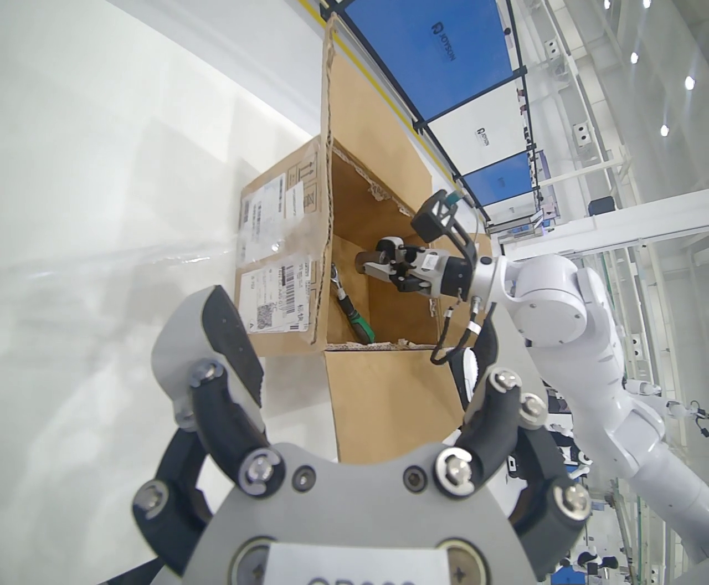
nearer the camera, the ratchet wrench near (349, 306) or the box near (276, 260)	The box
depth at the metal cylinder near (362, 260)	42 cm
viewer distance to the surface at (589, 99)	460 cm
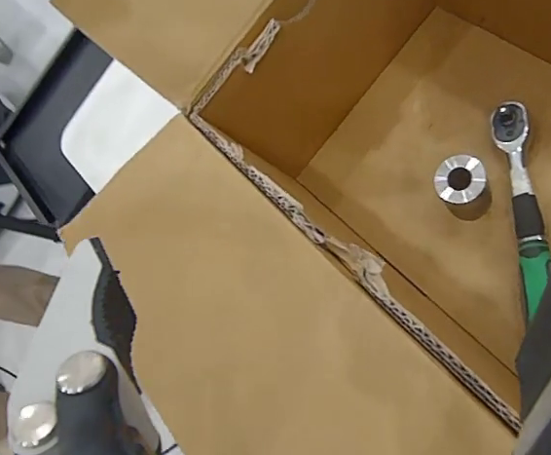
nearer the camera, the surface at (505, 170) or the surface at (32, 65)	The surface at (505, 170)
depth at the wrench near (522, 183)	34 cm
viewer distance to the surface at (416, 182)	40 cm
